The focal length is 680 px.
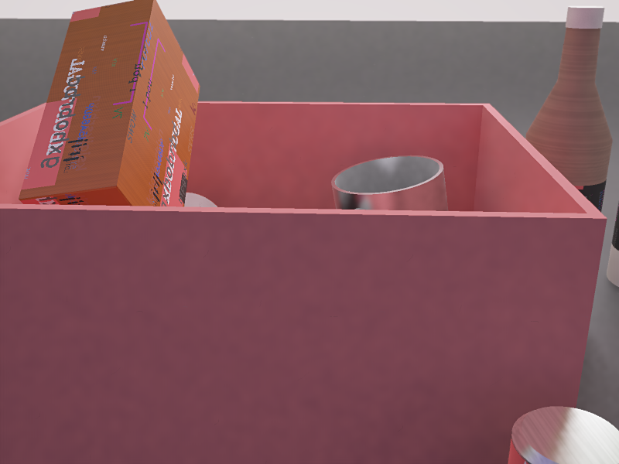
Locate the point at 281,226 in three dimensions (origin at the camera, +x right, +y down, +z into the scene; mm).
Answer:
(-14, -3, 337)

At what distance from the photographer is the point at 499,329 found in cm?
35.0

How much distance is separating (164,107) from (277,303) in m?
0.200

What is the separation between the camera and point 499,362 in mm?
357

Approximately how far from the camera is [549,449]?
11.77 inches

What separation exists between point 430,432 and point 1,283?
0.804 feet

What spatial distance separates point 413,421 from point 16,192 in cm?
37.0

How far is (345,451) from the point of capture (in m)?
0.383

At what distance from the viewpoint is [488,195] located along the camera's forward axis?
567 millimetres

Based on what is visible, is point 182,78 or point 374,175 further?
point 374,175

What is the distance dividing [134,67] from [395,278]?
23.4 cm

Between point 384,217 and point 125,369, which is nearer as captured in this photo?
point 384,217

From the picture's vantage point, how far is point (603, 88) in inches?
79.56

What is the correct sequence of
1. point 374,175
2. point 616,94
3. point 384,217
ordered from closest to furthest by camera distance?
point 384,217 → point 374,175 → point 616,94

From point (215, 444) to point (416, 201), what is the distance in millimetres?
236

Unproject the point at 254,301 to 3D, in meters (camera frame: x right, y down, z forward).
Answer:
(-0.028, 0.036, 0.353)

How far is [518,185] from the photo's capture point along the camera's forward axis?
469 millimetres

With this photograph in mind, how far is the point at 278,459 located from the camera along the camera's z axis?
388mm

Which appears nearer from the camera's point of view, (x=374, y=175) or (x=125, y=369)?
(x=125, y=369)

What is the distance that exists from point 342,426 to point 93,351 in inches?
5.63

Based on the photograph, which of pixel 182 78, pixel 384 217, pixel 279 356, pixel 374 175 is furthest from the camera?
pixel 374 175

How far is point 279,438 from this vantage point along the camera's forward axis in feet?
1.257

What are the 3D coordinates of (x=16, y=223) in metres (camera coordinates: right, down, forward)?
(-0.149, -0.005, 0.345)
